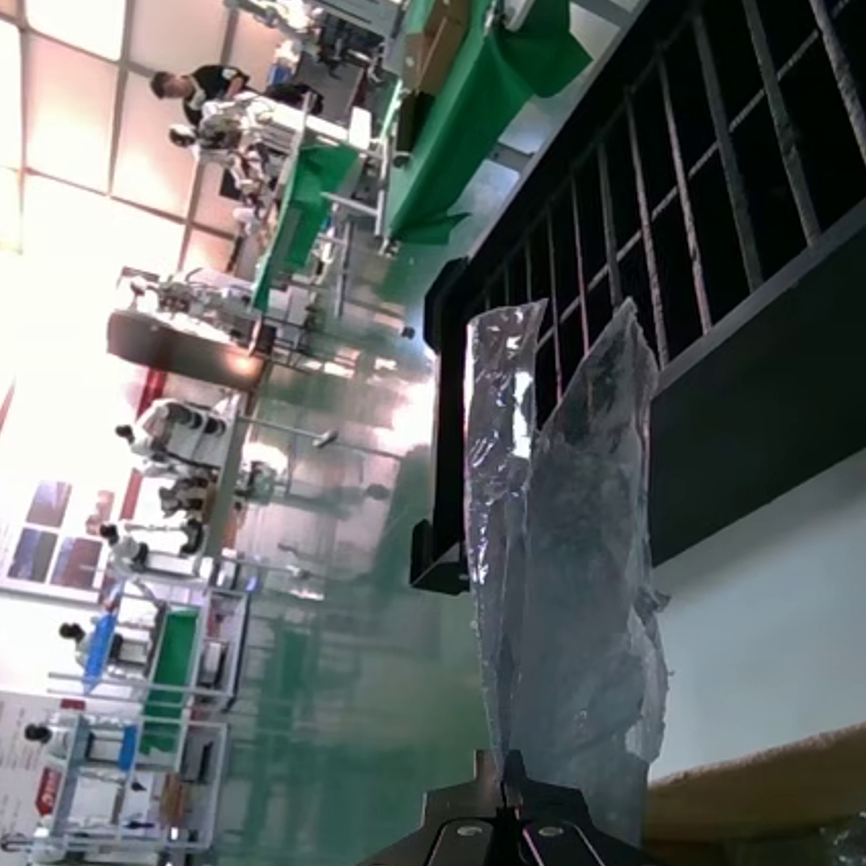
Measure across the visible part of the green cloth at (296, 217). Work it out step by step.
Actual size ~ 130.6 cm
Edge pixels: (253, 307), (331, 145)
Apparent size = sqrt((331 - 253)**2 + (307 - 145)**2) = 180 px
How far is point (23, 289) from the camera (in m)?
7.369
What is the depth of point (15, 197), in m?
7.023
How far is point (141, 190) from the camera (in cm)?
710.9
